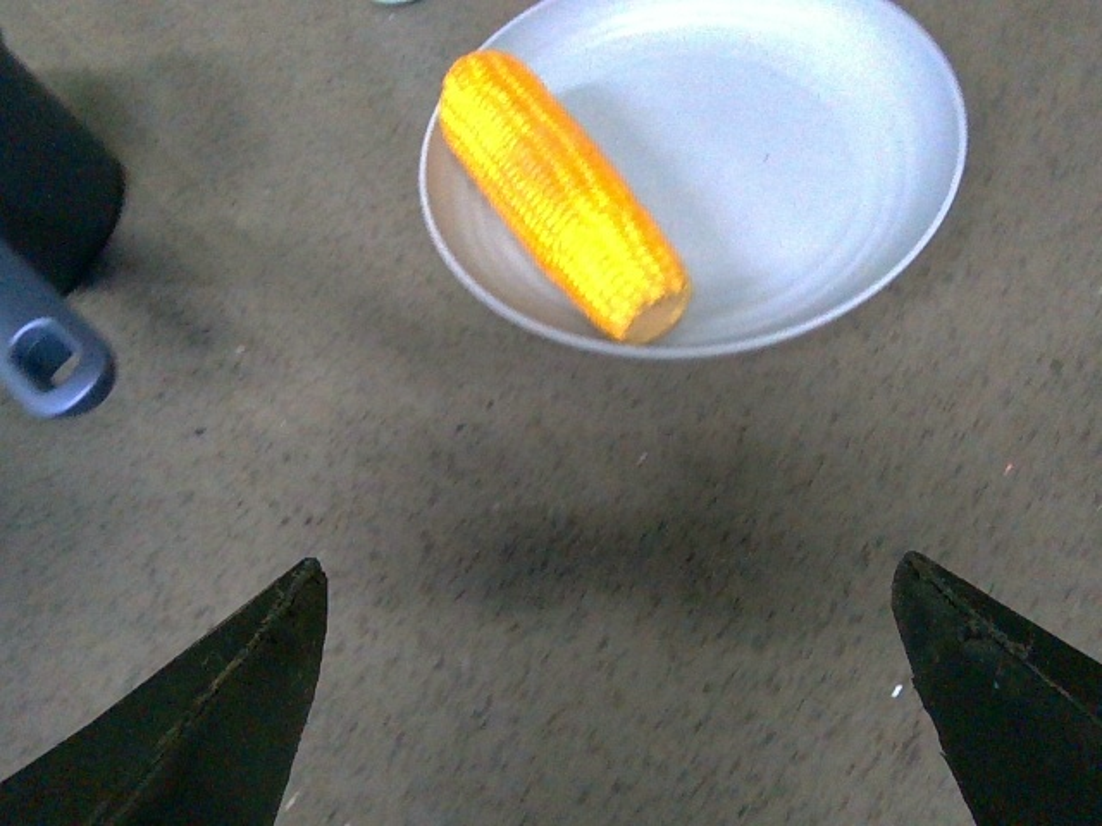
Prompt: For the corn, is its width over 29 mm?
(A) Yes (B) No
Response: (A)

